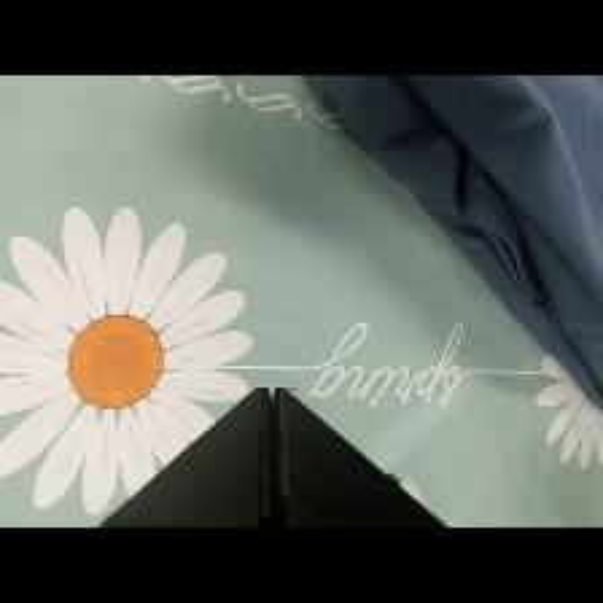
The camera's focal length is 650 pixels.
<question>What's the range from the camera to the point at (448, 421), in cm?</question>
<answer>34.6 centimetres</answer>
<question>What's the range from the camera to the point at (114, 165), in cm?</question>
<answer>24.4 centimetres</answer>
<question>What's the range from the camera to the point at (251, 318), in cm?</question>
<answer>28.1 centimetres</answer>
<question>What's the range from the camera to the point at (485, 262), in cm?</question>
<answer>34.5 centimetres</answer>
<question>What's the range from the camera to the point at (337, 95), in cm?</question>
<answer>28.8 centimetres</answer>
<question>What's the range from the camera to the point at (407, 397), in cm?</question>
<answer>33.0 centimetres</answer>
